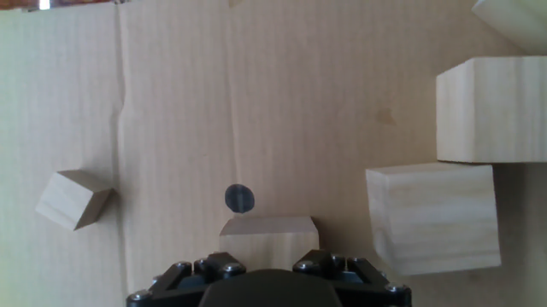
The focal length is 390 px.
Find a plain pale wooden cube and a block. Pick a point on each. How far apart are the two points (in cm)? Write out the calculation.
Plain pale wooden cube: at (432, 199), depth ≈ 22.4 cm
Block: at (492, 89), depth ≈ 22.2 cm
Difference in the image plane ≈ 7.2 cm
Depth difference = 22.4 − 22.2 = 0.2 cm
Distance = √(difference in the image plane² + depth difference²) = √(7.2² + 0.2²) = 7.2 cm
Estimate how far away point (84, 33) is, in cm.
29.1
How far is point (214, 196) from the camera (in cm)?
28.6
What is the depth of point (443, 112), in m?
0.267
